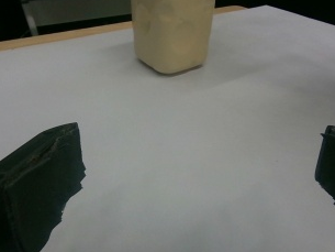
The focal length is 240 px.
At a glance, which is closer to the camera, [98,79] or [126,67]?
[98,79]

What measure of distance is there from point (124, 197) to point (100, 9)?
1725mm

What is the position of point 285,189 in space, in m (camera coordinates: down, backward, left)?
(0.050, -0.181, -0.091)

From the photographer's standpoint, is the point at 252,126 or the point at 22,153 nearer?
the point at 22,153

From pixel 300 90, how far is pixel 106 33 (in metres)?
0.326

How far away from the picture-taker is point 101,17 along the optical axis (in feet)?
5.421

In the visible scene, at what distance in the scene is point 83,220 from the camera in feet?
0.525

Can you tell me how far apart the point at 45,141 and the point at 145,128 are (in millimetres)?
159

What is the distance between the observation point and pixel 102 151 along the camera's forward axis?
20.8 centimetres

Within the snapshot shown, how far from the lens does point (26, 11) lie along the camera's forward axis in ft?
4.615

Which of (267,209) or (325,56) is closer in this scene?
(267,209)

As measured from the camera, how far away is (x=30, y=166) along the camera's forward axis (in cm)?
6.4

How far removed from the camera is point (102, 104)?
259 millimetres

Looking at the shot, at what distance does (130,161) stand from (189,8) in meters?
0.179

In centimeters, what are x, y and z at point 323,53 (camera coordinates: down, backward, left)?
(-12.2, -38.6, -26.2)

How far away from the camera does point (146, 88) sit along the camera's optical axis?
287 mm

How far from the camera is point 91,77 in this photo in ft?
0.994
